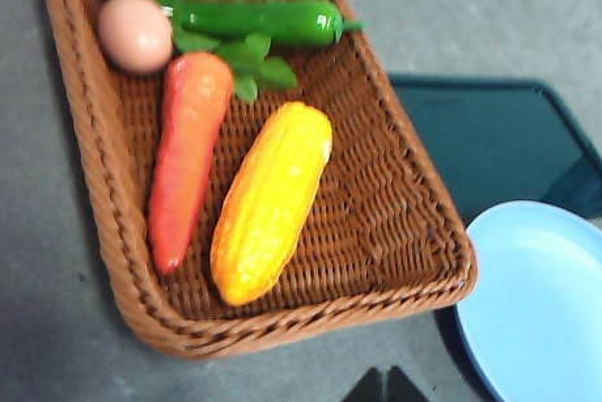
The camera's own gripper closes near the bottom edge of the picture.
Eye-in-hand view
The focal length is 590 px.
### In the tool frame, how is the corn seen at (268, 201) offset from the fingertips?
Left by 2.5 inches / down by 0.8 inches / forward by 7.9 inches.

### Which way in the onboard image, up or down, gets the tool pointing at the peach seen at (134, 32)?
Up.

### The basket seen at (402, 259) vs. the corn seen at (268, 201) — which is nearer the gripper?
The corn.

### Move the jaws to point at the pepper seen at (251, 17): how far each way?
Left by 3.6 inches / up by 2.8 inches.

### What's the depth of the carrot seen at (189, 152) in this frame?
About 12.9 inches.

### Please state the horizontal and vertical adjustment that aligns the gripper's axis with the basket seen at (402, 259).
Right by 0.4 inches / down by 2.8 inches.

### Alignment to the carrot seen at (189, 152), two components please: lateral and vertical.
Left by 4.3 inches / up by 0.1 inches.

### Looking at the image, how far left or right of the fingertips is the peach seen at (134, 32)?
Left by 5.8 inches.

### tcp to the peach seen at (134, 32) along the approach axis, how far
About 10.5 inches.

